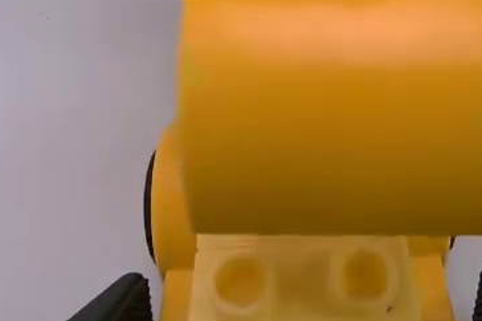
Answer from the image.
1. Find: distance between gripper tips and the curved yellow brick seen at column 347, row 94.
6 centimetres
